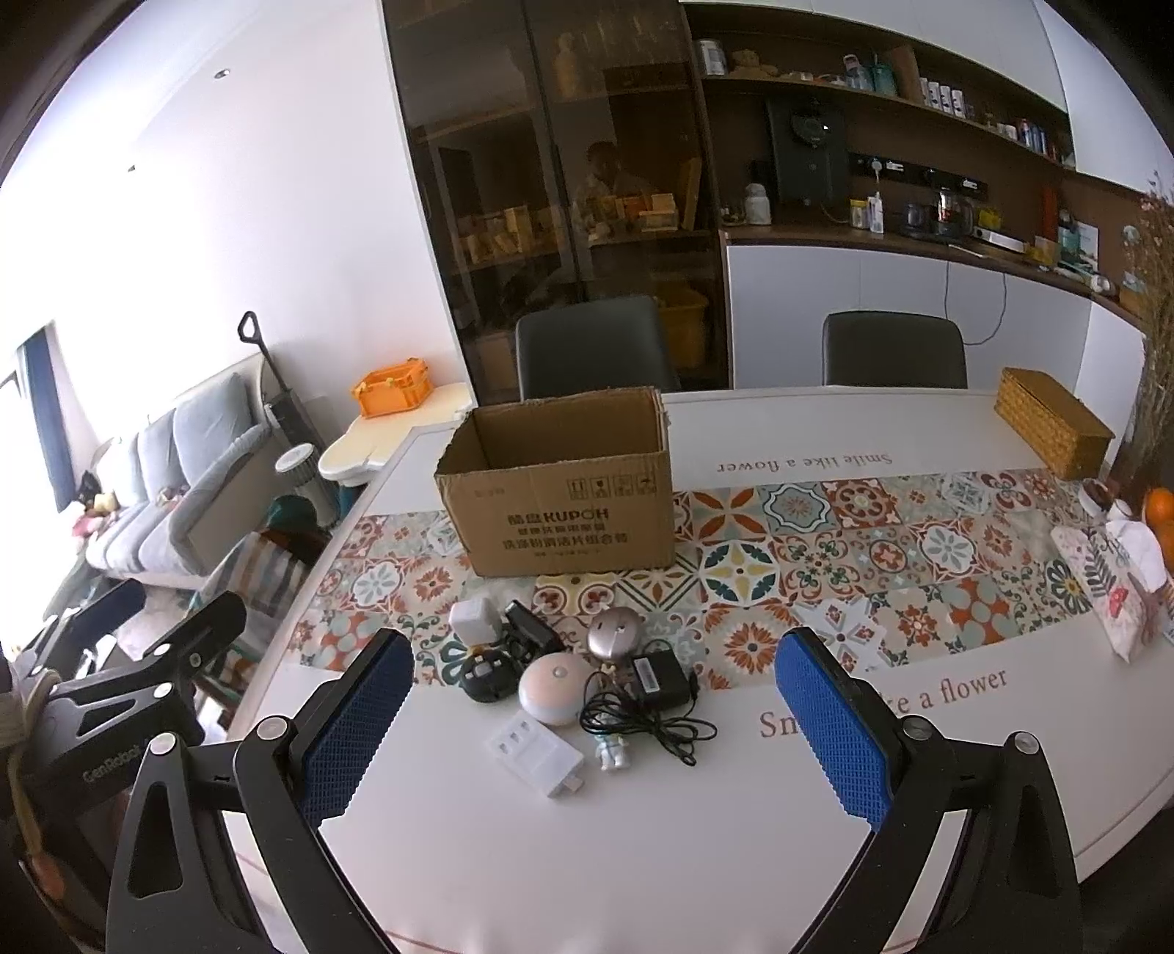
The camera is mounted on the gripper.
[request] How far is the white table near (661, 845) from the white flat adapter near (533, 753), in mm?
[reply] 130 mm
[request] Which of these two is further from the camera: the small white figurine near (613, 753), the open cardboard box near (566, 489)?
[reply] the open cardboard box
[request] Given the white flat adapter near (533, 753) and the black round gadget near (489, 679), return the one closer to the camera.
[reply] the white flat adapter
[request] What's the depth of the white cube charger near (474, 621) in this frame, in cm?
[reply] 42.3 cm
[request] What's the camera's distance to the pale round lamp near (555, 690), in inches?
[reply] 14.2 in
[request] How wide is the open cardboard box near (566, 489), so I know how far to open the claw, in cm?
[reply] 22.9 cm
